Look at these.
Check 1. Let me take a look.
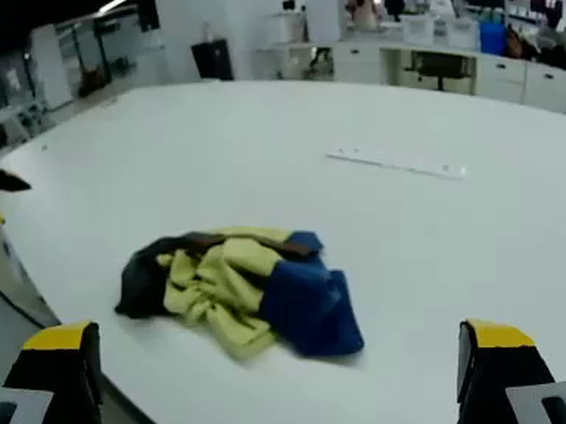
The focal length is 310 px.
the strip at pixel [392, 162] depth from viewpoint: 23.8 in
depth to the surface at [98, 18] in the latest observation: 186.8 in
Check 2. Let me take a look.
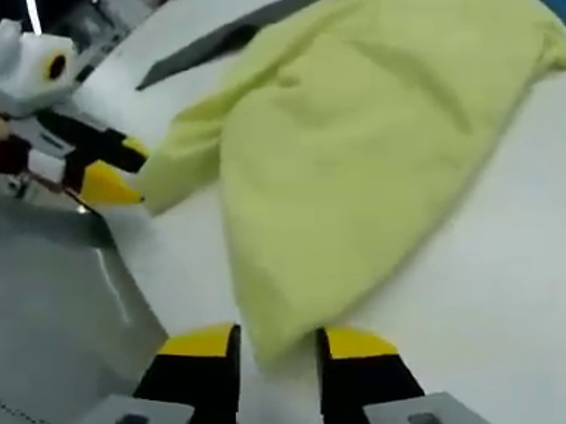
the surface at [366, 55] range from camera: 7.8 in
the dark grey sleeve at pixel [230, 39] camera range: 13.8 in
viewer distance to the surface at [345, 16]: 9.7 in
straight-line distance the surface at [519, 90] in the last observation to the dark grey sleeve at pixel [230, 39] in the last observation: 13.4 in
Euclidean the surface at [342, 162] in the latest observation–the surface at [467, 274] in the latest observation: 3.1 in
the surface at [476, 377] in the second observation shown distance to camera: 3.4 in
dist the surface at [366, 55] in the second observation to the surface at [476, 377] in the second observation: 8.2 in
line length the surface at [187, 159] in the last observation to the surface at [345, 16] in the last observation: 7.7 in
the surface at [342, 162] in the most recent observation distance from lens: 5.8 in
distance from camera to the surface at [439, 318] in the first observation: 12.2 in
